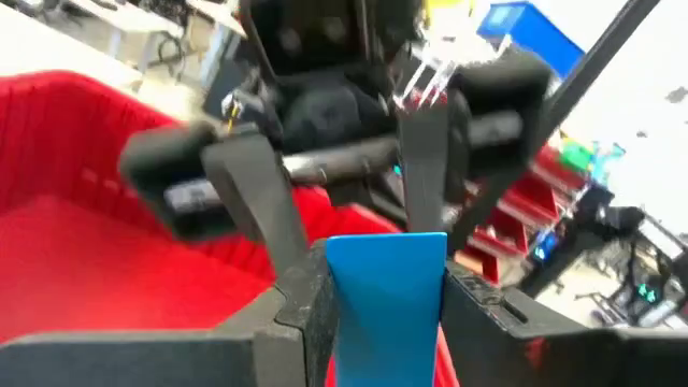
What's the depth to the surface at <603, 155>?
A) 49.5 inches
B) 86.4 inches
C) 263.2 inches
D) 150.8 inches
B
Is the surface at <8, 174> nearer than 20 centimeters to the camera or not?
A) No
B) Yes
A
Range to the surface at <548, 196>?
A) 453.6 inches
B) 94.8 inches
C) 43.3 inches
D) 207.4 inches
B
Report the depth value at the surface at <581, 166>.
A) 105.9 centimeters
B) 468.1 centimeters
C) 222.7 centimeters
C
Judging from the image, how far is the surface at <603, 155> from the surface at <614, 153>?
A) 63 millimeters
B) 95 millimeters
A
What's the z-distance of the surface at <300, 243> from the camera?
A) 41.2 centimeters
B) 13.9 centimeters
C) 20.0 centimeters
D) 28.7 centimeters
B
